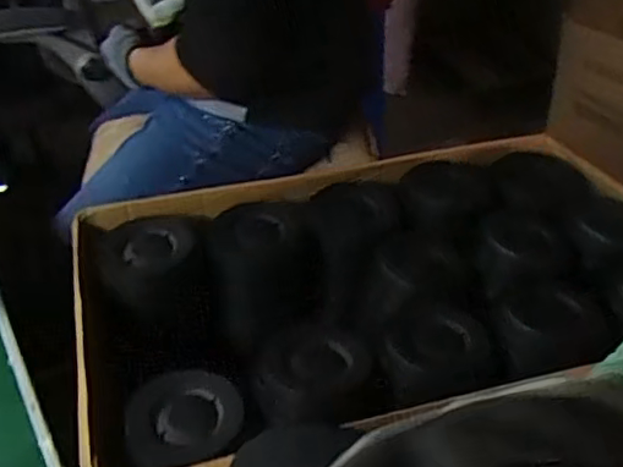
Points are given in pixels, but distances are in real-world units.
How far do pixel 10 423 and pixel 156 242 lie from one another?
0.895 ft

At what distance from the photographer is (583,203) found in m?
0.896

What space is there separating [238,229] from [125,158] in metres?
0.314

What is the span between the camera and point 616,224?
86.0 centimetres

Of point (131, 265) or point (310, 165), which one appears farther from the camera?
point (310, 165)

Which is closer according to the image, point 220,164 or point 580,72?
point 220,164

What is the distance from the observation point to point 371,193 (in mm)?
912

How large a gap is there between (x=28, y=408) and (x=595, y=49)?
162.6 cm

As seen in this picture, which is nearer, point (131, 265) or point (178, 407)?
point (178, 407)

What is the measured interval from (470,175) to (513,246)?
0.151 meters

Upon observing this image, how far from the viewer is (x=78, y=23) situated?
1.575m

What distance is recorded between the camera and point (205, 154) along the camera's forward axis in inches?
42.32

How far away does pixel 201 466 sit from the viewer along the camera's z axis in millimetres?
595

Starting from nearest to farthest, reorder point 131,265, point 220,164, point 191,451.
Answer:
1. point 191,451
2. point 131,265
3. point 220,164

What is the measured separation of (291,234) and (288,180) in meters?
0.103

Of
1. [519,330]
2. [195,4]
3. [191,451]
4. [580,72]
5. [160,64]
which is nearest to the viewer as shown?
[191,451]

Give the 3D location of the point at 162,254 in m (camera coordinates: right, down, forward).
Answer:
(-0.177, 0.026, 0.828)

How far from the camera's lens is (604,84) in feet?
5.800

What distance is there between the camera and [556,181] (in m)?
0.937

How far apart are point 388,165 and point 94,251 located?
41.0 cm

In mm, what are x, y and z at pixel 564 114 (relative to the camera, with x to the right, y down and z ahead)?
(705, -332, 1876)

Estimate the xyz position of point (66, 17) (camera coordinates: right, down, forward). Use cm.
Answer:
(-53.7, -47.5, 155.3)

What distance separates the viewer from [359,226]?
86.9 centimetres
